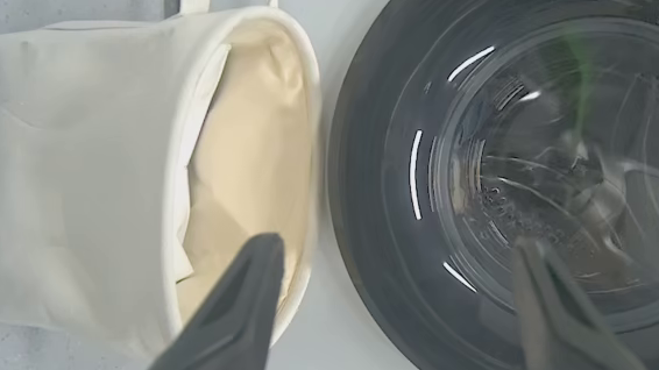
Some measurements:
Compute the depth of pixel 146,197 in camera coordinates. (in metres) 0.397 m from the camera.
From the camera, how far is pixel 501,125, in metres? Maybe 0.575 m.
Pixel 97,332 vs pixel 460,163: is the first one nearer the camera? yes
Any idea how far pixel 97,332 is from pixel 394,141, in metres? ~0.297 m
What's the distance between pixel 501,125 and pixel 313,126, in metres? That's roughly 0.193 m.
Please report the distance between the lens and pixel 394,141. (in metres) 0.556 m or so.
